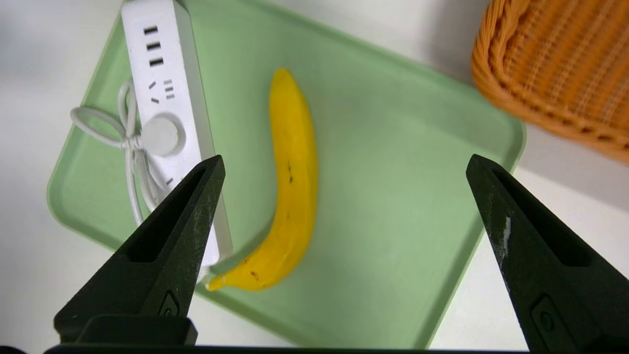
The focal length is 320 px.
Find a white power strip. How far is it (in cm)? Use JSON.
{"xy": [156, 18], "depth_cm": 27.0}
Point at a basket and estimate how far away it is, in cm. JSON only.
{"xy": [551, 54], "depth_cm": 25.9}
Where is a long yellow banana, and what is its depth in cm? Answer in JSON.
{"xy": [269, 263], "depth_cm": 25.9}
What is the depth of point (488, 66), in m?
0.193
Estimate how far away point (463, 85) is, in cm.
27.4
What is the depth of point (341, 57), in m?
0.288
